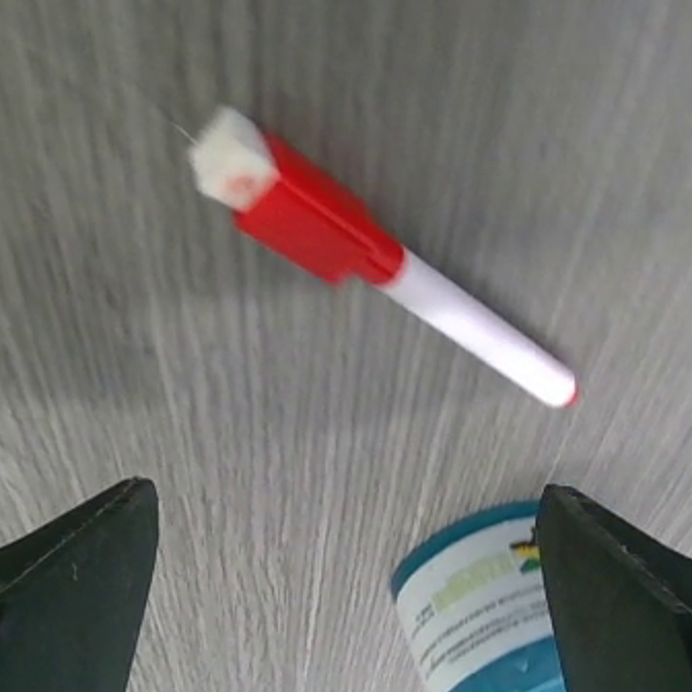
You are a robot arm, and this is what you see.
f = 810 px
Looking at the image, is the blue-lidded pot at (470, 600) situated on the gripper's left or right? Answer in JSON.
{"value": "right"}
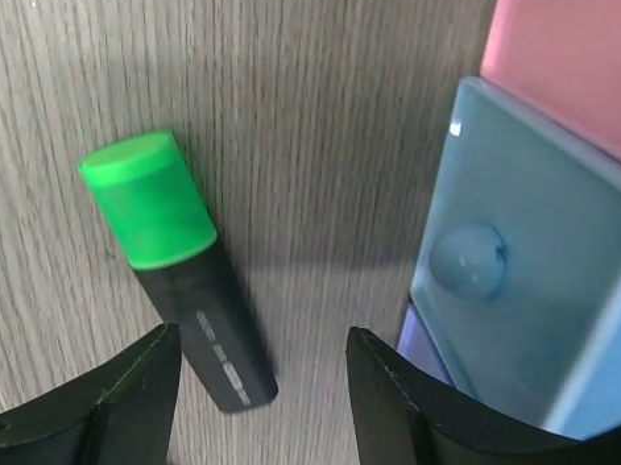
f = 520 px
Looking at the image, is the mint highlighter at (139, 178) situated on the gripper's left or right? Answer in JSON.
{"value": "left"}
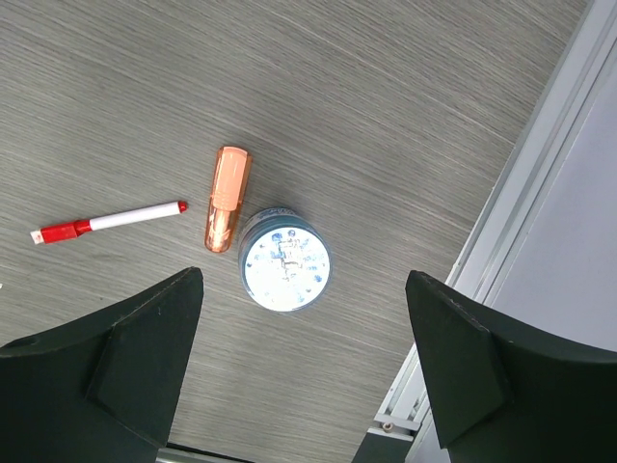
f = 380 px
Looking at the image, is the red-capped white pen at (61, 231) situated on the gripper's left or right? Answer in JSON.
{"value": "left"}
